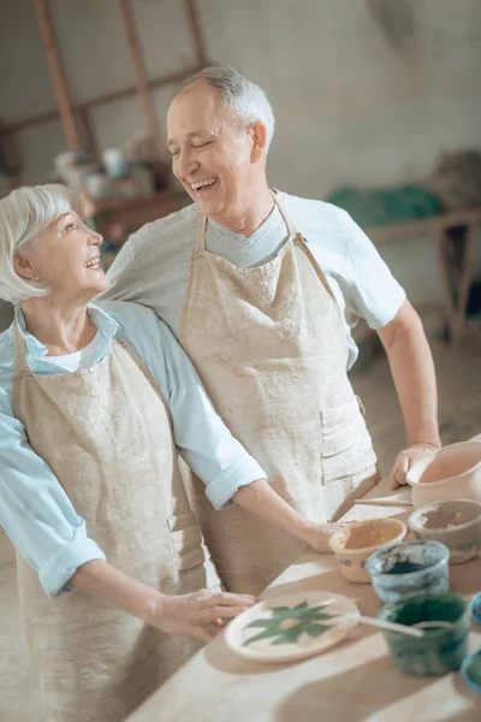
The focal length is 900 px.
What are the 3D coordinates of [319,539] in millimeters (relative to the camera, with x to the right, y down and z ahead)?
(167, 378, 1918)

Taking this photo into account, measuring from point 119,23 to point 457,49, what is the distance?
3022mm

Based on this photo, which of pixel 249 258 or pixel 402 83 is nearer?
pixel 249 258

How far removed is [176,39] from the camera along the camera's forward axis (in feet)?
26.5

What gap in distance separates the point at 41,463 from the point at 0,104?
746 centimetres

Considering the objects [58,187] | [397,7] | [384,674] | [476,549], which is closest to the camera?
[384,674]

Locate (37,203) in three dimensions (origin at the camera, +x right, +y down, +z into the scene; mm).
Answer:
(-471, -364, 2102)

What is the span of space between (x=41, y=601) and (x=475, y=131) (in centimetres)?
645

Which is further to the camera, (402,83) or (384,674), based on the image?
(402,83)

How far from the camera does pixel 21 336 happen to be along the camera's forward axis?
6.83 ft

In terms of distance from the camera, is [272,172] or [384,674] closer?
[384,674]

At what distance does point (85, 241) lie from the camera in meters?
2.16

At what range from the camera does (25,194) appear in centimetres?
210

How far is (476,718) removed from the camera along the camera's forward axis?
1228 millimetres

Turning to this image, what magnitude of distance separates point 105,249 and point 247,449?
18.6 feet

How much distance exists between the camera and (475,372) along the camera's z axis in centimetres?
648

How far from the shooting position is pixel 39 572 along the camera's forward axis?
75.9 inches

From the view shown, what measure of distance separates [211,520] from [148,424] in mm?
380

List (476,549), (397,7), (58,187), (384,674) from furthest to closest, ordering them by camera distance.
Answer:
(397,7) > (58,187) > (476,549) > (384,674)

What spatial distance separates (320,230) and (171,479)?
778 mm

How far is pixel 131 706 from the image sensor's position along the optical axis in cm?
212

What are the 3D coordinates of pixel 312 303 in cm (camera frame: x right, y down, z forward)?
(18, -15, 232)

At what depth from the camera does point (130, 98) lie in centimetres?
836
